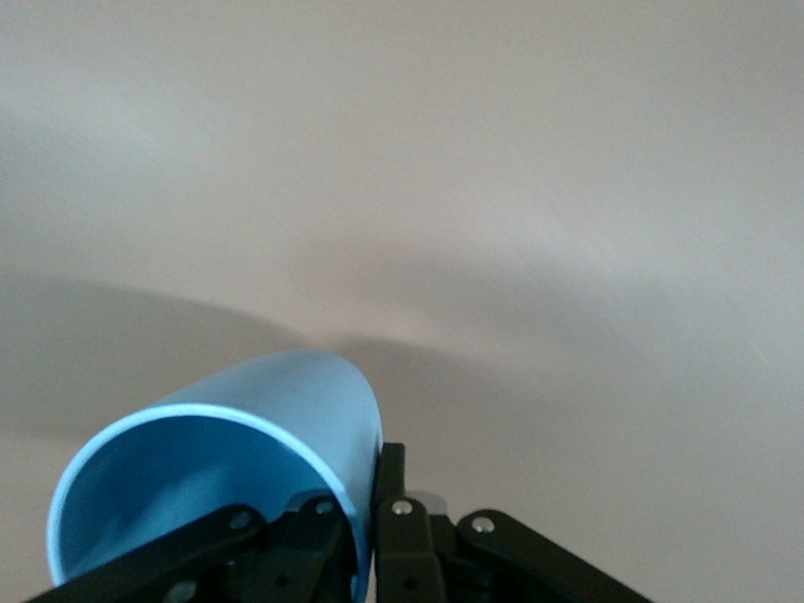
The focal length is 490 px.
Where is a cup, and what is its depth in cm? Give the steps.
Position in the image: (271, 434)
Edge pixels: (71, 461), (373, 479)
Apparent size = sqrt((373 - 71)**2 + (479 - 461)**2) = 303 px
Actual size ~ 7.8 cm
Depth = focal length * actual size / apparent size = 490 * 7.8 / 303 = 12.6 cm
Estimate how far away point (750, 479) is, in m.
0.31
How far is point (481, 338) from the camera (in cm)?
26.5
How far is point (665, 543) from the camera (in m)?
0.31
